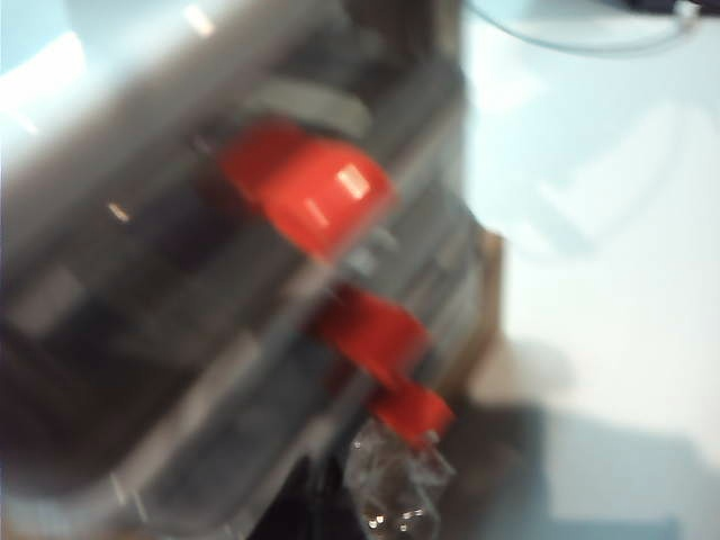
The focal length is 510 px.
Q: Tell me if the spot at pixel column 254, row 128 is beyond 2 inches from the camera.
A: Yes.
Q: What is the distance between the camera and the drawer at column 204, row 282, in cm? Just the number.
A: 9.2
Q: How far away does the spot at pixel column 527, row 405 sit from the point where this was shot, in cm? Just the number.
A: 27.1
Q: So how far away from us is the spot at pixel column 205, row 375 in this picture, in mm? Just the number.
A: 94
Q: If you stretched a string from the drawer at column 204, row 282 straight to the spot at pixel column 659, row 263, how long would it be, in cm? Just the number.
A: 29.1
